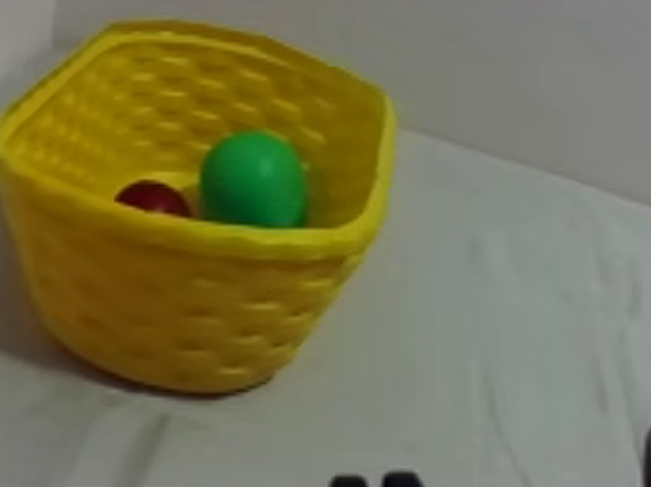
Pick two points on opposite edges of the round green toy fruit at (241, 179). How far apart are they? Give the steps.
Actual size ≈ 6.0 cm
Edges: (200, 179), (305, 179)
Size in the image = 305 - 200 = 105 px
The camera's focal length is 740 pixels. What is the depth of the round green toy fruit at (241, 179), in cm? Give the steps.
Distance = focal length × actual size / size in the image = 740 × 6.0 / 105 = 42.3 cm
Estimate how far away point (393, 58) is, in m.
0.625
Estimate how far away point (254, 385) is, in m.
0.360
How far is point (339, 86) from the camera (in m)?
0.436
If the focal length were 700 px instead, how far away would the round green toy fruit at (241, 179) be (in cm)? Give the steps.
Distance = focal length × actual size / size in the image = 700 × 6.0 / 105 = 40.0 cm
